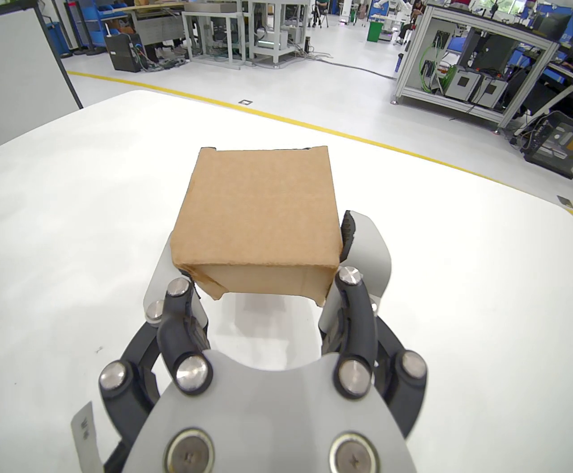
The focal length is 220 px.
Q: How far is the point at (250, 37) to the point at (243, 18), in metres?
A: Looks like 0.278 m.
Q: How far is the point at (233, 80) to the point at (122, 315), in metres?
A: Looks like 3.244 m.
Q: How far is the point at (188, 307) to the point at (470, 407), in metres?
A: Looks like 0.230 m.
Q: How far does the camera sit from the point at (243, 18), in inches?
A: Looks like 115.9 in.
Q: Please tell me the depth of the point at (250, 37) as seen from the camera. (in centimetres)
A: Approximately 301.7 cm.
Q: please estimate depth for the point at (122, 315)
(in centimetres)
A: Close to 19.3 cm.
